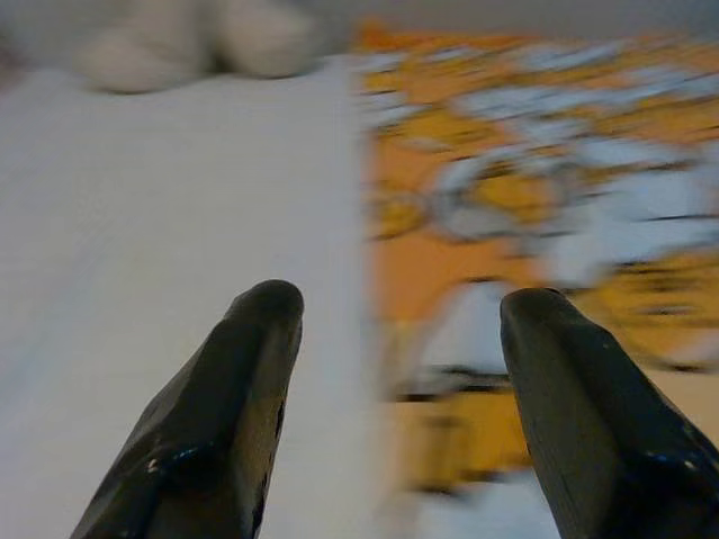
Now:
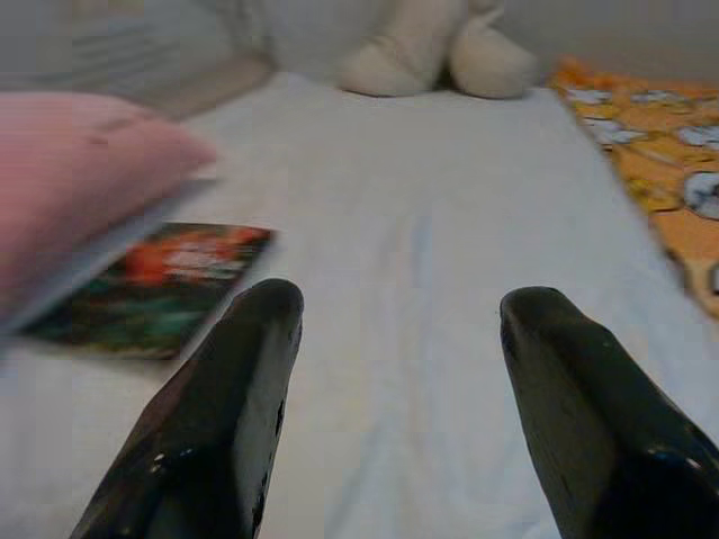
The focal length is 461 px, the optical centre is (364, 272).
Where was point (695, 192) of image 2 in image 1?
[443, 193]
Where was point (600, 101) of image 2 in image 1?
[391, 67]
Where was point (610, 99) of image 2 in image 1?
[403, 63]
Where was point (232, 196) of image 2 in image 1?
out of view
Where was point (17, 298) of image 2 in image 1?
out of view
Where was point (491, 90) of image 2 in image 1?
[270, 69]
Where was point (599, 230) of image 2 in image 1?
[306, 275]
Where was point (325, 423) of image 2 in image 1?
out of view
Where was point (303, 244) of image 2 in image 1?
out of view
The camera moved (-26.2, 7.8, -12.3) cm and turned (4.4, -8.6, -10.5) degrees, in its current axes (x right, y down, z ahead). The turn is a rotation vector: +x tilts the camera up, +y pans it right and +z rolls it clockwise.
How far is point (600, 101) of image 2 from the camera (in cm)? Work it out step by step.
Same point in image 1: (391, 67)
Lens distortion: small
With the camera's turn undone = (391, 67) rotated by (-4.4, 8.6, 10.5) degrees = (493, 118)
Disparity in x = 493 - 600 = -107 px
Pixels from centre = 493 - 364 = 129 px
Depth = (focal length * move right - pixels from centre * move ahead) / disparity = (461 * (-26.2) - 129 * (-12.3)) / (-107) = (-12078.2 - (-1586.7)) / (-107) = -10491.5 / (-107) = 98.1 cm
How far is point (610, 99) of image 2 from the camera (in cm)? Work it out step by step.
Same point in image 1: (403, 63)
Lens distortion: small
With the camera's turn undone = (403, 63) rotated by (-4.4, 8.6, 10.5) degrees = (506, 115)
Disparity in x = 506 - 610 = -104 px
Pixels from centre = 506 - 364 = 142 px
Depth = (focal length * move right - pixels from centre * move ahead) / disparity = (461 * (-26.2) - 142 * (-12.3)) / (-104) = (-12078.2 - (-1746.6)) / (-104) = -10331.6 / (-104) = 99.3 cm
